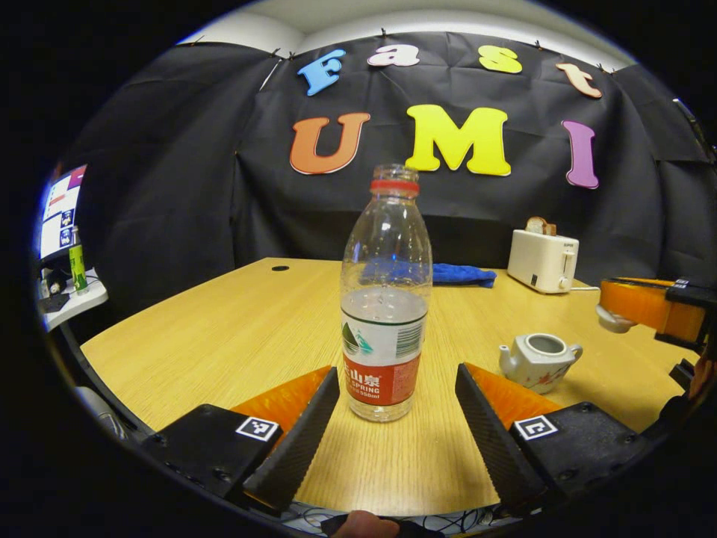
Operator: the camera and the surface at column 302, row 198 more than 39 centimetres apart? Yes or no?
Robot: Yes
Operator: the camera and the surface at column 281, row 332 more than 50 centimetres apart? Yes or no?
Robot: No
Operator: the camera and the surface at column 240, row 143 more than 30 centimetres apart? Yes or no?
Robot: Yes
Operator: the camera and the surface at column 375, row 316 more than 20 centimetres apart? Yes or no?
Robot: No
Operator: the camera and the surface at column 240, row 423 more than 5 centimetres apart? Yes or no?
Robot: Yes
Operator: please estimate depth for the surface at column 275, row 437
Tell me briefly.
Robot: About 6.9 centimetres.
Operator: How far away from the viewer does the surface at column 485, row 447 sit? Tell me briefly.
Robot: 6.8 centimetres.
Operator: Find the real distance, not the image one, between the surface at column 240, row 423 and the surface at column 240, row 143. Tell me briefly.
Robot: Looks like 104.4 centimetres.
